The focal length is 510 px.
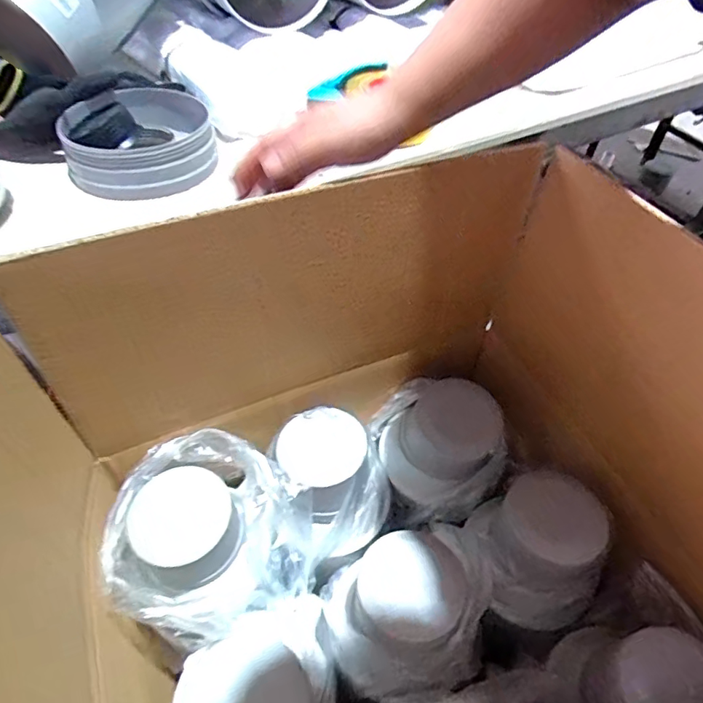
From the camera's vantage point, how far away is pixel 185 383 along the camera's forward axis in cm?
50.7

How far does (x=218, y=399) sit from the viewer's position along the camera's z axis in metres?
0.541

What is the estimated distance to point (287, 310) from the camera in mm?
500

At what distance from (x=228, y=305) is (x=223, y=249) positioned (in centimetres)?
6.7

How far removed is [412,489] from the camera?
616 millimetres

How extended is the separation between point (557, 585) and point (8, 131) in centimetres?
74.0

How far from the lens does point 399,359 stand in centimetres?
62.4

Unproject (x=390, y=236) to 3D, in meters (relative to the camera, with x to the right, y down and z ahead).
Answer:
(0.038, -0.111, 0.488)

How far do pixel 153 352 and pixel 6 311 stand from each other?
12.1 cm

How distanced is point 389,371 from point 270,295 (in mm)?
213

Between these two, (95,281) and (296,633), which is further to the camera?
(296,633)

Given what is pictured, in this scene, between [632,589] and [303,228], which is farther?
[632,589]

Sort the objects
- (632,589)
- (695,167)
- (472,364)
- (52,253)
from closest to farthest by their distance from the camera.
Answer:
(52,253), (632,589), (472,364), (695,167)

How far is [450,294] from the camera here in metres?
0.573

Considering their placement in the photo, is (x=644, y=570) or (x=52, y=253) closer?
(x=52, y=253)

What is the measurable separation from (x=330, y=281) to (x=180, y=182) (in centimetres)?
19.4

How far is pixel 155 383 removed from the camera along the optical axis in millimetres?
488

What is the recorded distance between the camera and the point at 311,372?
0.579m

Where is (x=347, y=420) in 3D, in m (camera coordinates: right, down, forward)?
(-0.004, 0.076, 0.553)

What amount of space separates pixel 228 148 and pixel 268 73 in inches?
8.64

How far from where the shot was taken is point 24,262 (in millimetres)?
346

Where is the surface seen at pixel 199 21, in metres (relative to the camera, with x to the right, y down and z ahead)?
(-0.222, -0.483, 0.739)

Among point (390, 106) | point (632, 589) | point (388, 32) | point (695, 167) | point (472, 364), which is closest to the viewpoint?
point (390, 106)
